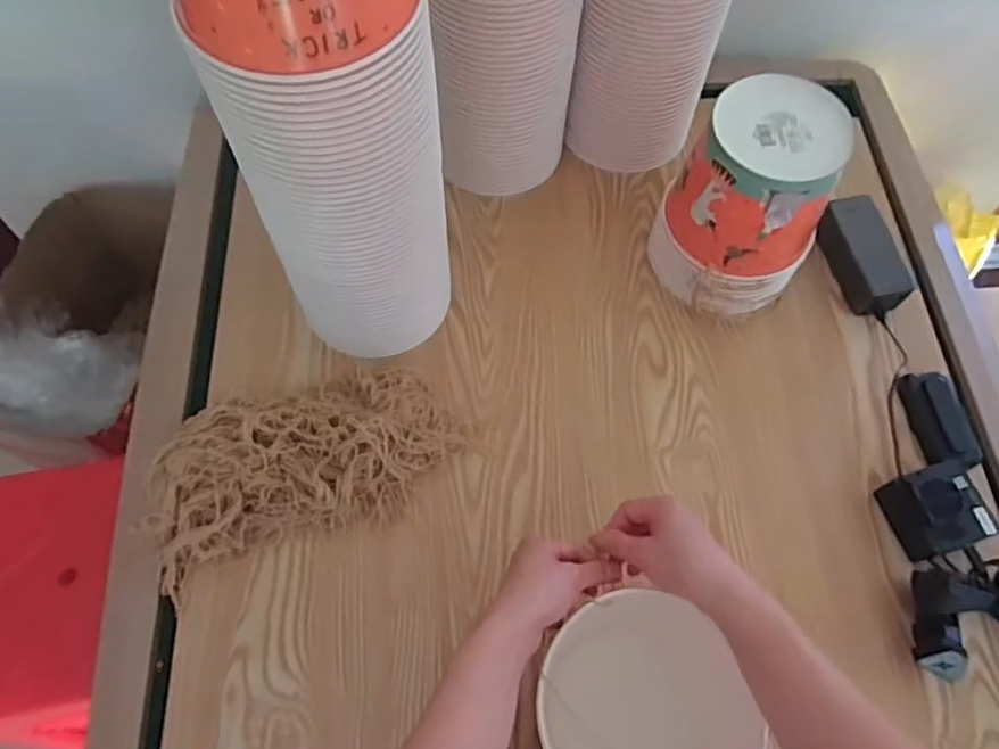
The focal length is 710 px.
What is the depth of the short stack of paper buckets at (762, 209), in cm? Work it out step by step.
Endpoints: (808, 80), (695, 306)
Physical span ≈ 26.2 cm
Span in pixels = sqrt((808 - 695)^2 + (306 - 80)^2) = 253 px
Distance from the camera = focal length * physical span / span in pixels = 710 * 26.2 / 253 = 73.5 cm
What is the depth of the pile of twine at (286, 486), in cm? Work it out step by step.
Endpoints: (147, 523), (442, 405)
Physical span ≈ 30.8 cm
Span in pixels = sqrt((442 - 147)^2 + (523 - 405)^2) = 318 px
Distance from the camera = focal length * physical span / span in pixels = 710 * 30.8 / 318 = 68.8 cm
